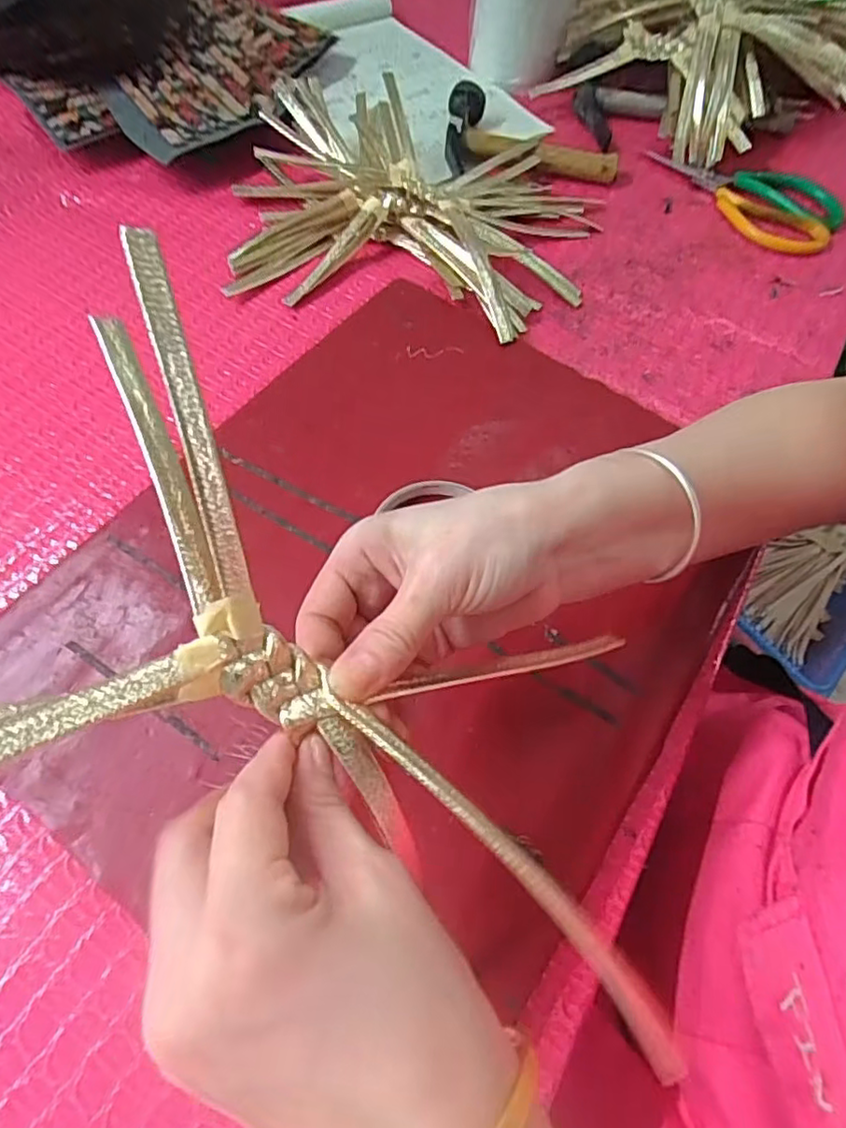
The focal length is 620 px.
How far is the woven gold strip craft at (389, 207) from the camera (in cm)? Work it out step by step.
Edges: (255, 150), (592, 207)
Real span ≈ 26.7 cm
Span in pixels = sqrt((592 - 255)^2 + (207 - 150)^2) = 342 px
Depth = focal length * real span / span in pixels = 620 * 26.7 / 342 = 48.4 cm
